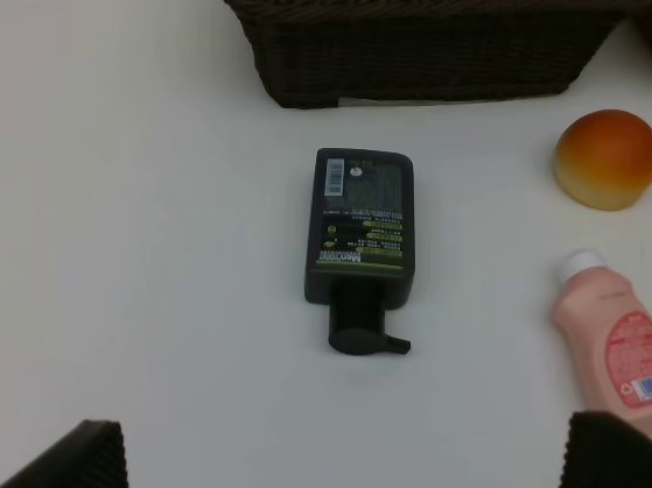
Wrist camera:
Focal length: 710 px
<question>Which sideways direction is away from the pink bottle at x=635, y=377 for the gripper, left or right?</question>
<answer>left</answer>
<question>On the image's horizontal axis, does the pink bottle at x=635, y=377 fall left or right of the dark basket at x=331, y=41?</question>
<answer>right</answer>
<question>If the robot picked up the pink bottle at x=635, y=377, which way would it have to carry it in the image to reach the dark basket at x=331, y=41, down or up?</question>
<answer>up</answer>
